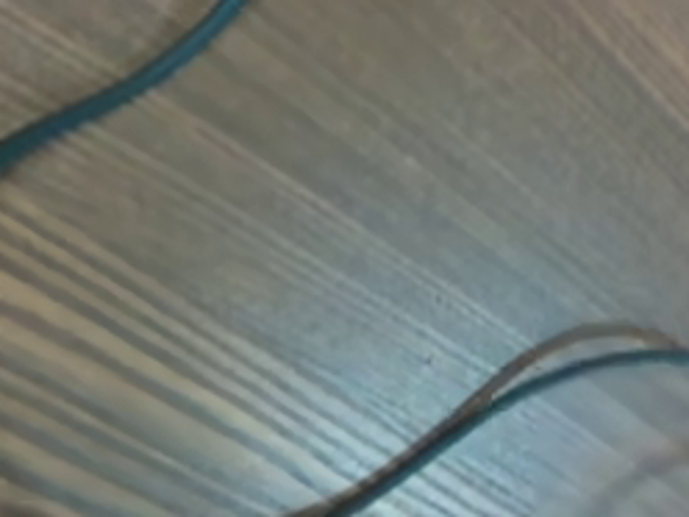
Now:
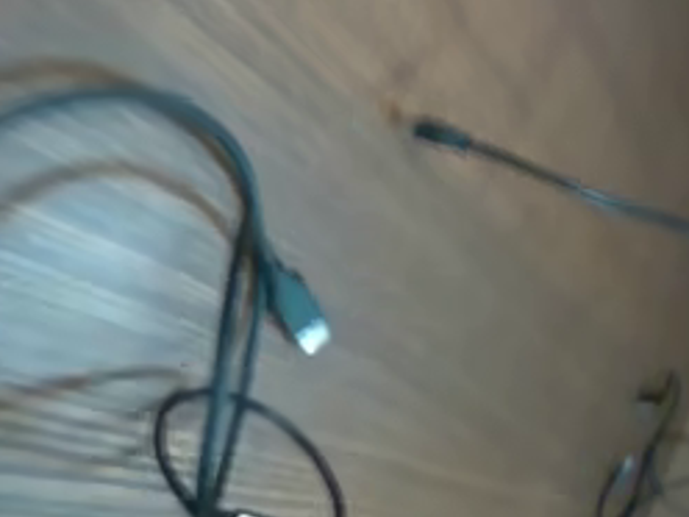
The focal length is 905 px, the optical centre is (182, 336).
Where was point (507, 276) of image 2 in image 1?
out of view
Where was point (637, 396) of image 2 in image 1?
out of view
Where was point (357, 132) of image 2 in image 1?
out of view
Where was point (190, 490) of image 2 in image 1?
out of view
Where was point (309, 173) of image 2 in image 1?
out of view
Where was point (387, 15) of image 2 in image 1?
out of view
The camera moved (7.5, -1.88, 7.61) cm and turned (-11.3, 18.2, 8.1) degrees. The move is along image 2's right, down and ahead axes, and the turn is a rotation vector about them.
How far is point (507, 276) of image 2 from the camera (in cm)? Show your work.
Match in image 1: out of view, so can't triangulate
Estimated depth ~ 44.9 cm
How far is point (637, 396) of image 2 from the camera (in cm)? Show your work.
Match in image 1: out of view, so can't triangulate
Estimated depth ~ 69.4 cm
